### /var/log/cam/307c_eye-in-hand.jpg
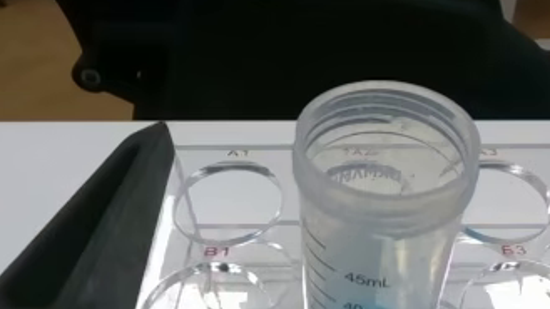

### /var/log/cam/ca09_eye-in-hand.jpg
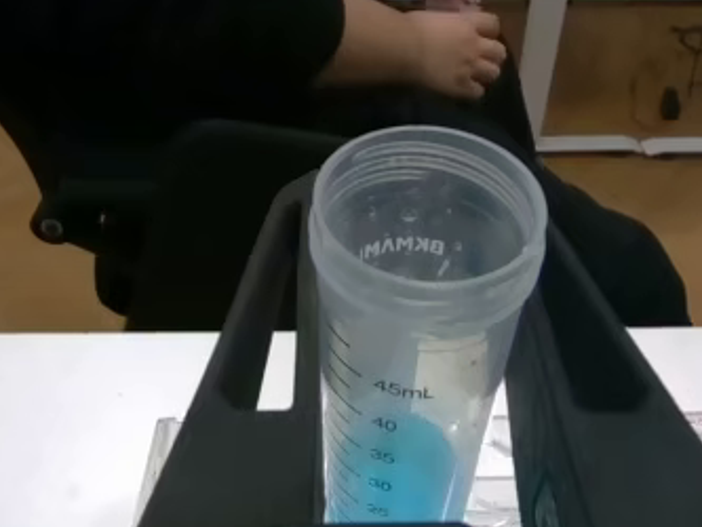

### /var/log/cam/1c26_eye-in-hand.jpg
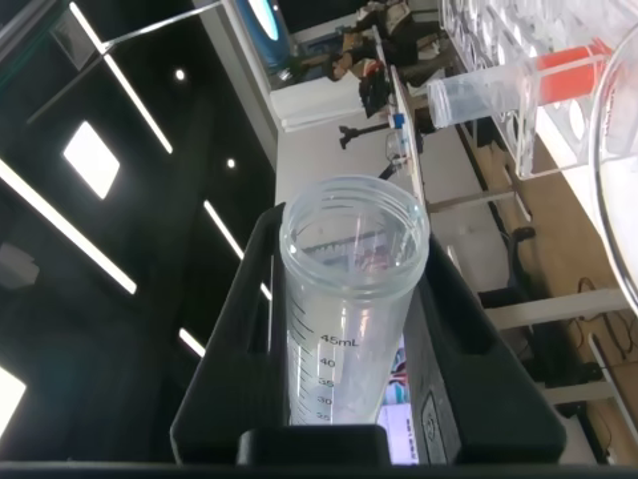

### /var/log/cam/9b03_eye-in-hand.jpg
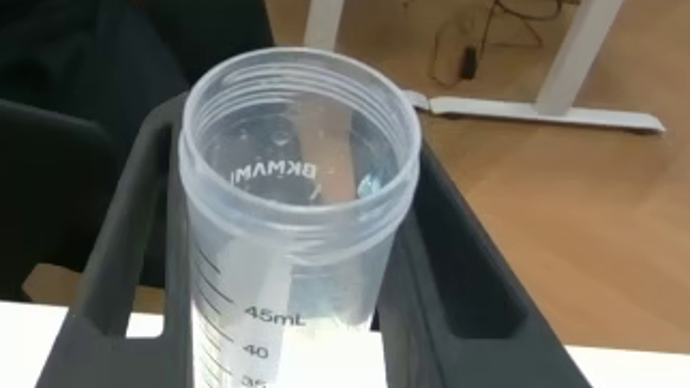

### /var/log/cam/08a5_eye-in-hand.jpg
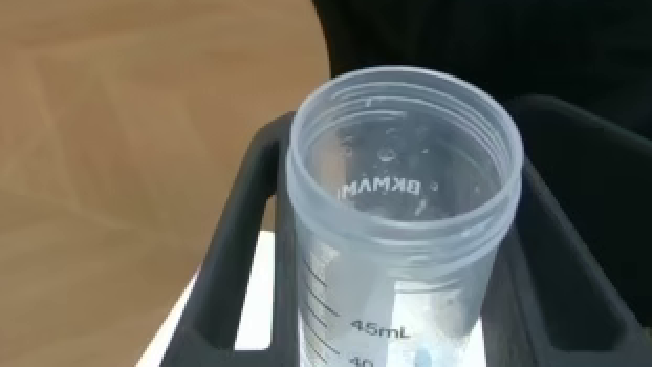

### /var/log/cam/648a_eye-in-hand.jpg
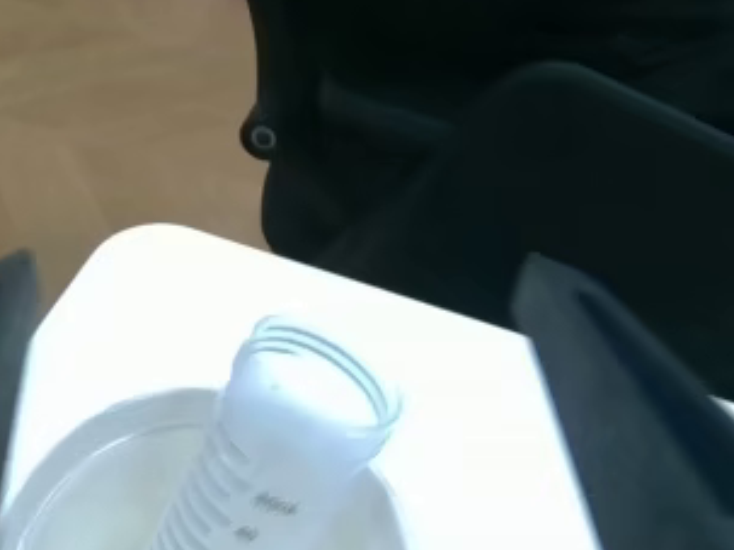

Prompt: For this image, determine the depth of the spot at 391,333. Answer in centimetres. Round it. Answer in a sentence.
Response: Measured from the camera, the spot at 391,333 is 29 cm away.

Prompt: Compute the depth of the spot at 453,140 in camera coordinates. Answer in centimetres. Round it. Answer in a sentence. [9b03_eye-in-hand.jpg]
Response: The z-distance from the camera to the spot at 453,140 is 168 cm.

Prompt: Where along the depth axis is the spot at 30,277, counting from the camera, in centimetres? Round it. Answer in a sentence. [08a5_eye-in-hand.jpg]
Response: The estimated depth of the spot at 30,277 from the camera is 119 cm.

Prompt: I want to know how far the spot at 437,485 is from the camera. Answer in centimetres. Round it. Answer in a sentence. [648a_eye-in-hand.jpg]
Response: The camera is separated from the spot at 437,485 by 25 cm.

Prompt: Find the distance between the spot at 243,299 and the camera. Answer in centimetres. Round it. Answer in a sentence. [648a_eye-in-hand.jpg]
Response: Measured from the camera, the spot at 243,299 is 29 cm away.

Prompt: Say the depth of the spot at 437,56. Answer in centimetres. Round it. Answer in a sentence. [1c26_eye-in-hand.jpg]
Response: Seen from the camera, the spot at 437,56 lies at a depth of 380 cm.

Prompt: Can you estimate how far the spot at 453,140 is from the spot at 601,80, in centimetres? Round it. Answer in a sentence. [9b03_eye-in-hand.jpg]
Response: Between the spot at 601,80 and the spot at 453,140, the distance is 56 cm.

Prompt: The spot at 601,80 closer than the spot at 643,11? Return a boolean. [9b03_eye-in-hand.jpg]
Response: True

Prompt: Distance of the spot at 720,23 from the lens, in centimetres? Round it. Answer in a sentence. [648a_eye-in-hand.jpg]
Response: The spot at 720,23 is at a depth of 58 cm.

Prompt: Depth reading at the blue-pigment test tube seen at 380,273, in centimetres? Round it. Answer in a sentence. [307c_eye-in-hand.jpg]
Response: The scene depth at the blue-pigment test tube seen at 380,273 is 9 cm.

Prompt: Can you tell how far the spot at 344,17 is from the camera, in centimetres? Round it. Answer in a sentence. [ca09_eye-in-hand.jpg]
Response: The distance from the camera to the spot at 344,17 is 54 cm.

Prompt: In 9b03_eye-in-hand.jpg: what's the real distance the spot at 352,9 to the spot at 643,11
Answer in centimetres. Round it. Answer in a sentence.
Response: Going straight from the spot at 352,9 to the spot at 643,11 covers 96 cm.

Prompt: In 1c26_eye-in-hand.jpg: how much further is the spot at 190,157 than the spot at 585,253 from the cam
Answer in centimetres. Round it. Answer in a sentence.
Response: The distance from the camera to the spot at 190,157 exceeds that to the spot at 585,253 by 295 cm.

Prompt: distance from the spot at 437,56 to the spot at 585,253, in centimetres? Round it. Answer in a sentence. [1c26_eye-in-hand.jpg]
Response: A string stretched from the spot at 437,56 to the spot at 585,253 would measure 236 cm.

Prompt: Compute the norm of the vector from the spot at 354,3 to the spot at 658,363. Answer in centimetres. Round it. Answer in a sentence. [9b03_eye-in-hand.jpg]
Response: In the real scene, the spot at 354,3 and the spot at 658,363 are separated by 185 cm, point to point.

